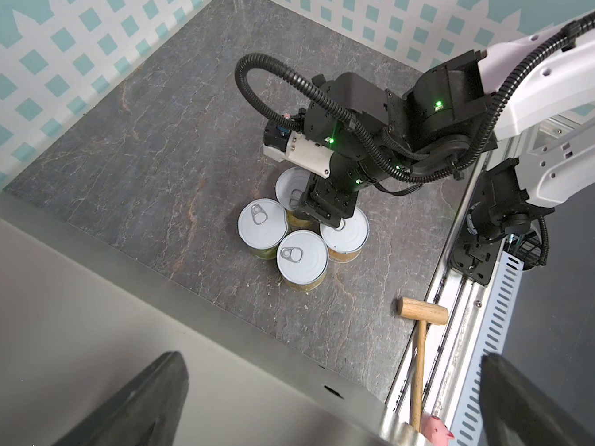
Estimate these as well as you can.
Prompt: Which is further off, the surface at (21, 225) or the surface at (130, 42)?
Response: The surface at (130, 42)

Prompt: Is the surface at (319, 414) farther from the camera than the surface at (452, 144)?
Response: No

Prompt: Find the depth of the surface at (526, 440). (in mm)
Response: 69 mm

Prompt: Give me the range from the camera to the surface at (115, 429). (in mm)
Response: 77 mm

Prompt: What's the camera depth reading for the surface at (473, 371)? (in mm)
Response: 429 mm

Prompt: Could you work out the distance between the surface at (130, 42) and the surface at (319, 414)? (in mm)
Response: 775 mm

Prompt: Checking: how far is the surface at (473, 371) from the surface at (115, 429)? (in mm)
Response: 492 mm

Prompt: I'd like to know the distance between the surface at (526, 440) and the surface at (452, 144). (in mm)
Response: 225 mm

